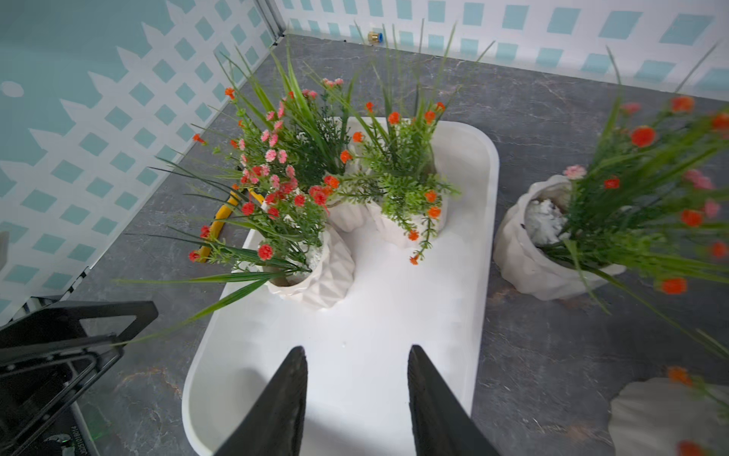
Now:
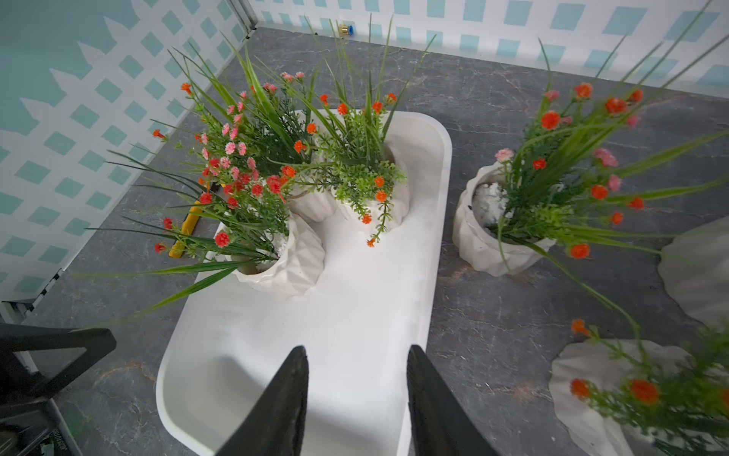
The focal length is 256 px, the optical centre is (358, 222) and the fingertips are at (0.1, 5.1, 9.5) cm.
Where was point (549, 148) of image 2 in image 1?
[625, 166]
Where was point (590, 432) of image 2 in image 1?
out of view
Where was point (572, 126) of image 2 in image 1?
[663, 143]
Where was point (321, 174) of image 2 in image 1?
[361, 185]
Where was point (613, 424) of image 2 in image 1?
out of view
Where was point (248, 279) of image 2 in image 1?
[280, 291]
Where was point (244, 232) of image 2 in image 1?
[281, 243]
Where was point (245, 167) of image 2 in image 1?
[284, 175]
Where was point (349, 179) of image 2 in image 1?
[393, 191]
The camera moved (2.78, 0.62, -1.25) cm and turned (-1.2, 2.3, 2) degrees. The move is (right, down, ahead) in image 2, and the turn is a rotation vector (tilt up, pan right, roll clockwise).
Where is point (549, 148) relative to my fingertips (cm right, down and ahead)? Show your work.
Same point in image 1: (625, 166)
Lens distortion: small
With the camera's turn undone = (625, 166) rotated by (1.2, -2.3, -2) degrees = (604, 154)
Parallax in x = 604 − 549 = 55 px
Pixels from centre = 604 − 358 = 246 px
Depth = (focal length × move right − pixels from centre × move ahead) ÷ parallax = (256 × 2.78 − 246 × (-1.25)) ÷ 55 = (711.68 − (-307.5)) ÷ 55 = 1019.18 ÷ 55 = 18.5 cm
Right of the camera ≈ 13.9 cm
Down from the camera ≈ -5.0 cm
Offset = (right, down, depth) − fingertips = (13.9, -5.0, 18.5) − (0.1, 5.1, 9.5) = (13.8, -10.1, 9.0) cm
If I closed now, would that point be between the fingertips? no
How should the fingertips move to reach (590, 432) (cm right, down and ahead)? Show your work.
Same point in image 1: out of view, so can't triangulate
Depth by eye ≈ 18.1 cm
Right of the camera ≈ 16.5 cm
Down from the camera ≈ 13.9 cm
Offset = (right, down, depth) − fingertips = (16.5, 13.9, 18.1) − (0.1, 5.1, 9.5) = (16.4, 8.8, 8.6) cm
If I closed now, would that point be between the fingertips? no
